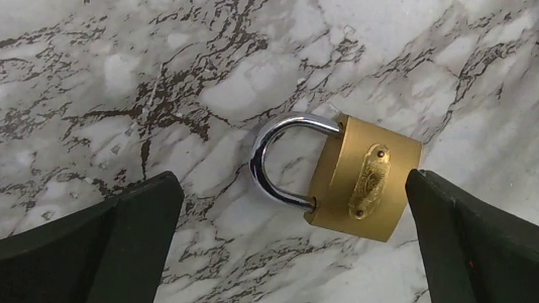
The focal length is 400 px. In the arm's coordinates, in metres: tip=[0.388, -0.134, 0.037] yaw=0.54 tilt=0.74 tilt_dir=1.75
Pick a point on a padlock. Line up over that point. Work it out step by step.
Padlock: pixel (355, 198)
Spot straight below the gripper: (281, 166)
Offset right in the image ~ 0.026 m
Offset up in the image ~ -0.012 m
Image right, in the arm's axes = (cos(yaw), sin(yaw)) = (cos(0.54), sin(0.54)) = (0.858, 0.514)
Image up, in the arm's axes = (-sin(yaw), cos(yaw)) = (-0.514, 0.858)
Move = offset right * image right + offset up * image up = 0.026 * (0.858, 0.514) + (-0.012) * (-0.514, 0.858) = (0.028, 0.003) m
New position = tip + move = (0.388, -0.134) + (0.028, 0.003) = (0.416, -0.131) m
Distance to move = sqrt(0.028**2 + 0.003**2) = 0.028 m
Lined up before moving (within 0.02 m)? 0.028 >= 0.02, so no
